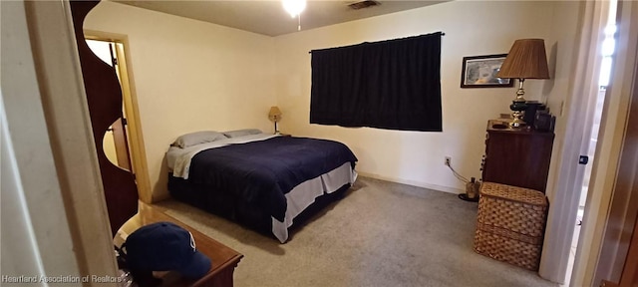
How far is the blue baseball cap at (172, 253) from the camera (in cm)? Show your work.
Opposite edges: (123, 247), (210, 260)
Actual size ≈ 29.1 cm
Size in the image = √((210 - 123)² + (260 - 247)²) = 88 px
Focal length ≈ 270 px
Distance = focal length · actual size / size in the image = 270 · 29.1 / 88 = 89.3 cm
